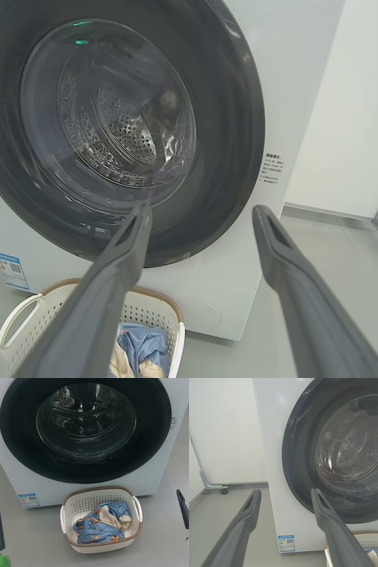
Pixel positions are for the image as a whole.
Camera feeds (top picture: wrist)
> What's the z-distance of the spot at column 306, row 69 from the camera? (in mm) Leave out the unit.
311
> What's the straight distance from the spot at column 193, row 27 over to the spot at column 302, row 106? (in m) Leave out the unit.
0.165
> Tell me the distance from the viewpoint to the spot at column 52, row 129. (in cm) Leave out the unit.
42.6
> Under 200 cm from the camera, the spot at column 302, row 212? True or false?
true
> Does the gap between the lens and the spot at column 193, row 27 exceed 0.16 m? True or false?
true
